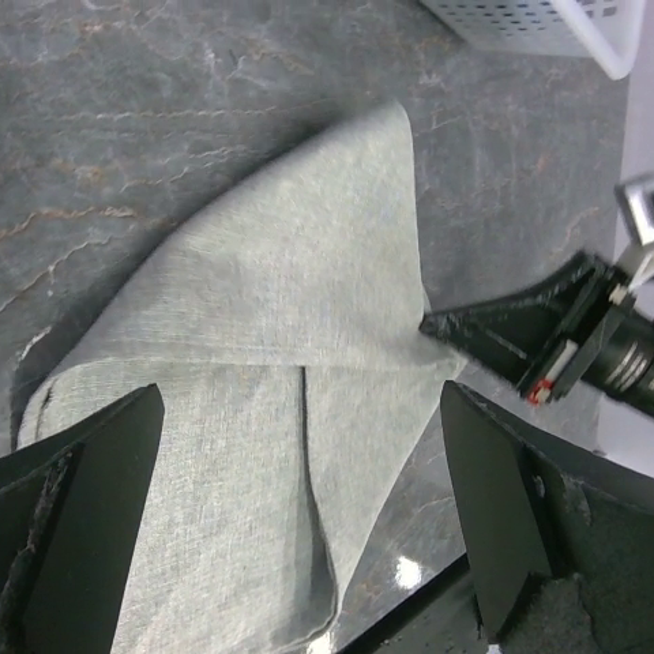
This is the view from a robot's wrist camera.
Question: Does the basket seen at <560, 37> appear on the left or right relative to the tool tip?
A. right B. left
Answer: A.

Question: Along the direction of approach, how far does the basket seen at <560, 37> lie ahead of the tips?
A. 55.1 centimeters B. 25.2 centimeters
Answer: B.

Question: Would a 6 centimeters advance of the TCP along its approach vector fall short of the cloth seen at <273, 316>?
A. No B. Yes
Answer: B.

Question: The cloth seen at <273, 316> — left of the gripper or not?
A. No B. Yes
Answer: B.

